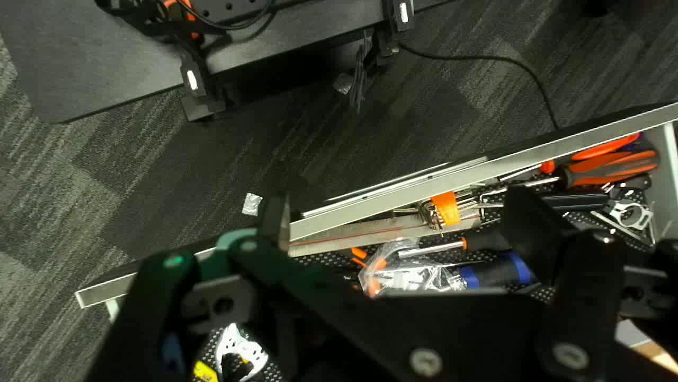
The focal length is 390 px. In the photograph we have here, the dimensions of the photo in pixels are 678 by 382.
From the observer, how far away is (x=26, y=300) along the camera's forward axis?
4.461ft

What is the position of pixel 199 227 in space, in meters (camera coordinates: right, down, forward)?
(-0.493, 0.123, 1.366)

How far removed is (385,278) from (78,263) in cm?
132.8

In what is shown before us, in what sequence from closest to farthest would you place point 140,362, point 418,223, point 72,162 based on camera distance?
point 140,362 → point 418,223 → point 72,162

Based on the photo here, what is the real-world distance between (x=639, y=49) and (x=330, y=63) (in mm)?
1123

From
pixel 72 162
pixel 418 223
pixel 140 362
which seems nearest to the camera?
pixel 140 362

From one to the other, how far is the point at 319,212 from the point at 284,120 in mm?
1005

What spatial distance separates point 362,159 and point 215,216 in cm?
55.6

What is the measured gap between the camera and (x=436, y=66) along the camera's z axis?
54.21 inches

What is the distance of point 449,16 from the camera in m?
1.370

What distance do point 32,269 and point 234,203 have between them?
73.2 centimetres

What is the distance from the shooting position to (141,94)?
526 mm

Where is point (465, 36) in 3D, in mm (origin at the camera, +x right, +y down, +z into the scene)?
(443, -550, 1378)

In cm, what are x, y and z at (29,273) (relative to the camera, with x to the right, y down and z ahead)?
(-107.6, 28.1, 135.0)

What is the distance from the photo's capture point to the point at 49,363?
4.559ft

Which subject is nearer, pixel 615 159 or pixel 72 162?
pixel 615 159

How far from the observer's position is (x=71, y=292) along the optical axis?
1363mm

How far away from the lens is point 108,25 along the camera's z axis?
50.7cm

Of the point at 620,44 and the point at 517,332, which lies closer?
the point at 517,332

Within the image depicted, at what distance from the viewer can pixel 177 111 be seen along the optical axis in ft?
4.378

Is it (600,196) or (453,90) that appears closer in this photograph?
(600,196)

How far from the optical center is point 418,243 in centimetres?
47.0

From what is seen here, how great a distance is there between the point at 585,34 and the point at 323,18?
1.290m
